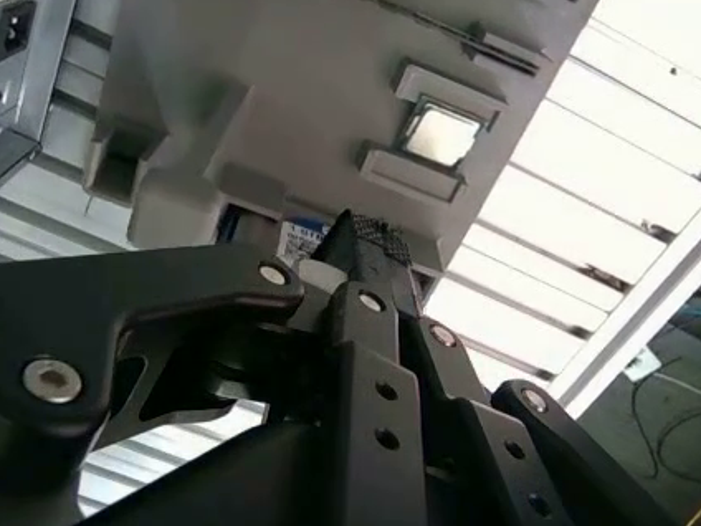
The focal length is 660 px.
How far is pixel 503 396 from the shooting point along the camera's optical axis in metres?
0.12

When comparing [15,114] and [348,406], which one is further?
[15,114]

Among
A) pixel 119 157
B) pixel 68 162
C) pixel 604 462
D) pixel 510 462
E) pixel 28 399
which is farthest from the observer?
pixel 68 162

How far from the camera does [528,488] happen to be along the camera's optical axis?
0.09 meters

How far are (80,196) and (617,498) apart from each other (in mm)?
358

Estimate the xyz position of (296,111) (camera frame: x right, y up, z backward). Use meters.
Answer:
(-0.029, 0.080, -0.352)

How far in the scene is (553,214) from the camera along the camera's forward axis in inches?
15.39

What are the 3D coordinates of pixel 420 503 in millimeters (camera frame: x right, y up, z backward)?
(8, -28, -75)

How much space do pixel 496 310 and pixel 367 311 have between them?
1.041 ft

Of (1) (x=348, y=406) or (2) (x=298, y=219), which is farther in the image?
(2) (x=298, y=219)

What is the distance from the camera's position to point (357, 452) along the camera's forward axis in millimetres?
78

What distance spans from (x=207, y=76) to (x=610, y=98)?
214 millimetres

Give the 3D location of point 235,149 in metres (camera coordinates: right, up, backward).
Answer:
(-0.064, 0.062, -0.363)

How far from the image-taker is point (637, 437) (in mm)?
1594

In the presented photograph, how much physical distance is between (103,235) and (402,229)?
18.3 cm

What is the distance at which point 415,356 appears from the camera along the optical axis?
12.4cm

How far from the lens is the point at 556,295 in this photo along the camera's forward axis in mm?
419

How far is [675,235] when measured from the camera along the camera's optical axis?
400 mm

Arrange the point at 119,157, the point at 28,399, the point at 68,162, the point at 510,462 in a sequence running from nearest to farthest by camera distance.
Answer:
the point at 28,399 < the point at 510,462 < the point at 119,157 < the point at 68,162

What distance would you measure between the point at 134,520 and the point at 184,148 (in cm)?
32.1

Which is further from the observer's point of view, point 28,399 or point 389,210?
point 389,210

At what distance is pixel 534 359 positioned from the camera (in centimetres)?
44.4

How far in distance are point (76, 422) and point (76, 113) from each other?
33.4cm
